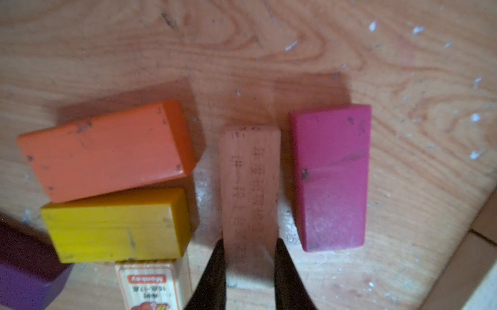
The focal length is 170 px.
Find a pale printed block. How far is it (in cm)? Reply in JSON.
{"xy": [249, 185], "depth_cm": 7.5}
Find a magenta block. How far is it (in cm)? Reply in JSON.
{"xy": [331, 177], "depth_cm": 7.2}
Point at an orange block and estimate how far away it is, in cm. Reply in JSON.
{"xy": [108, 150], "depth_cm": 6.9}
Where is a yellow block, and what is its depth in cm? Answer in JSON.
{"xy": [115, 225], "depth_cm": 7.8}
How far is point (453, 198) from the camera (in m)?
0.089
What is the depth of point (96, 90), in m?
0.076
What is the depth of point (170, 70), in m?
0.074
